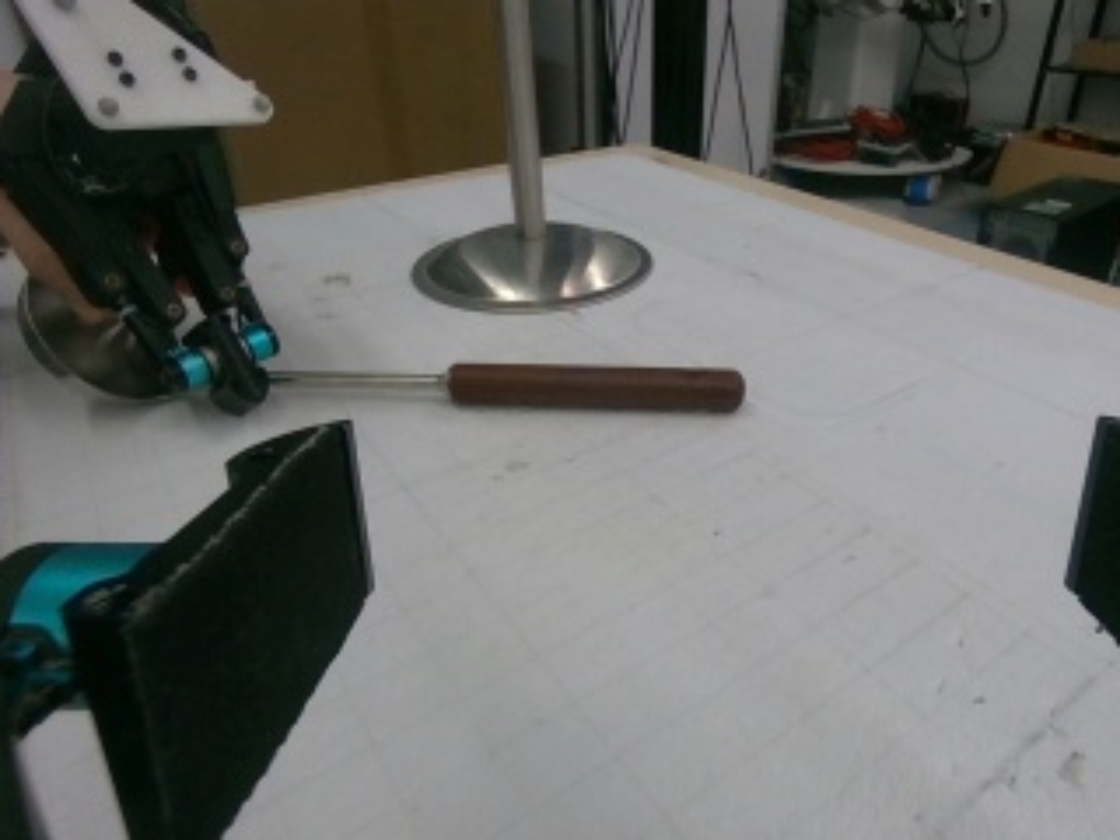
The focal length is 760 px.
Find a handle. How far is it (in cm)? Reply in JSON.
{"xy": [596, 386], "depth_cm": 32.2}
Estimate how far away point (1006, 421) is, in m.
0.319
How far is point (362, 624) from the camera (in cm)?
22.3
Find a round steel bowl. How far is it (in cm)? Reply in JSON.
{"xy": [78, 344], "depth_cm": 31.9}
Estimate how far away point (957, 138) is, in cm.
311.8
